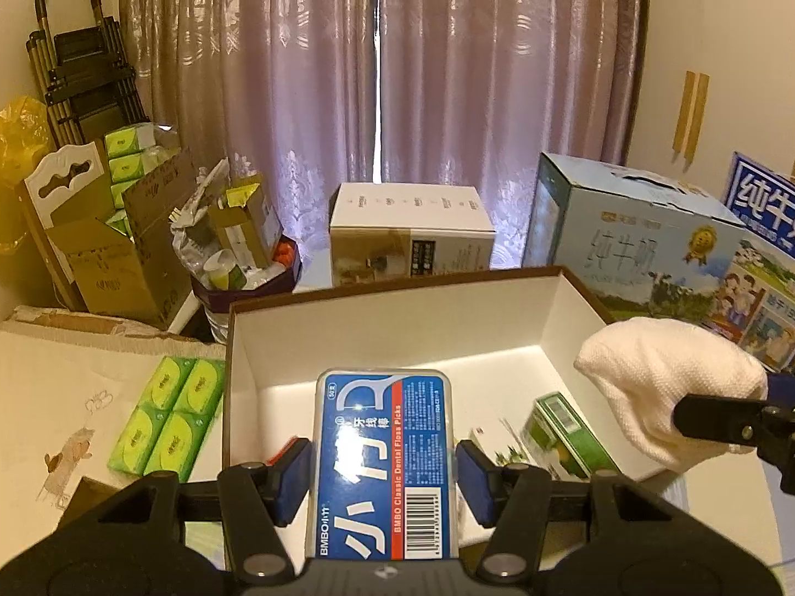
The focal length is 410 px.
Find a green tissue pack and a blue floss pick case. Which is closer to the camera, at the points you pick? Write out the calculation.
Green tissue pack: at (169, 423), depth: about 60.3 cm
Blue floss pick case: at (384, 467), depth: about 14.1 cm
Depths: 14.1 < 60.3
Closer: blue floss pick case
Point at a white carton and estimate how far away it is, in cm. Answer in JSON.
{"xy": [413, 236], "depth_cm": 42.6}
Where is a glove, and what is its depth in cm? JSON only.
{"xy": [666, 384], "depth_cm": 14.6}
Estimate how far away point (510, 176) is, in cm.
129.8
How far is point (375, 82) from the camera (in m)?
1.112
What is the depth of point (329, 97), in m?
1.208
